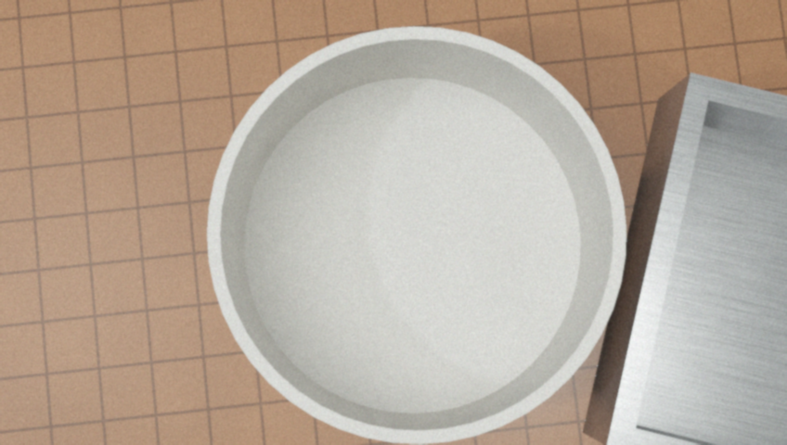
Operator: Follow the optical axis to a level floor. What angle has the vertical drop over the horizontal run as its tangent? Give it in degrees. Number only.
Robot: 85
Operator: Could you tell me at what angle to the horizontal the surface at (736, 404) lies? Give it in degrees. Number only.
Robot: 0
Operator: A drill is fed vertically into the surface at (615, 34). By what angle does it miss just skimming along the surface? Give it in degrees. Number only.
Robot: 90
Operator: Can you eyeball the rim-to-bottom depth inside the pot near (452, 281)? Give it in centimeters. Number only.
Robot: 3.9
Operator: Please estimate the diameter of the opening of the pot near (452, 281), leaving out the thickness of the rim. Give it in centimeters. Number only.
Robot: 9.6
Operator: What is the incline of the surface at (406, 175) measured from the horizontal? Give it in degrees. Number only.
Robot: 0
